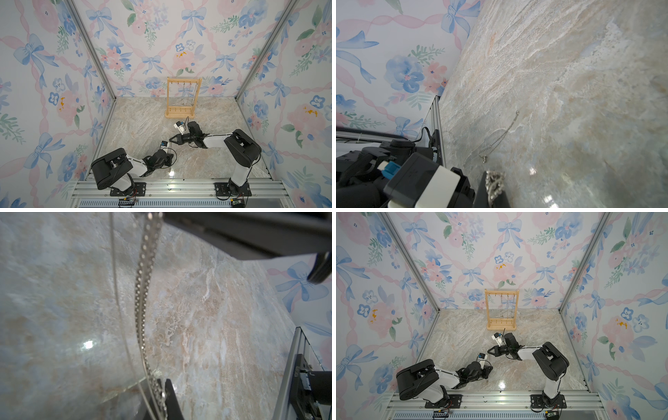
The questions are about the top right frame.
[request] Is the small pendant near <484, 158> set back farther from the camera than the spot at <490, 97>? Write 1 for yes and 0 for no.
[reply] 0
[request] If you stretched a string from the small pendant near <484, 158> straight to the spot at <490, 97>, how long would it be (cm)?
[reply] approximately 11.1 cm
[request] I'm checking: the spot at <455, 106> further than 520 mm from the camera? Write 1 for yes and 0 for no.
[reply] 0
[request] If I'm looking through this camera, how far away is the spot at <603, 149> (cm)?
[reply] approximately 12.0 cm
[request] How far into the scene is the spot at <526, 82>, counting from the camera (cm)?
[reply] approximately 20.8 cm
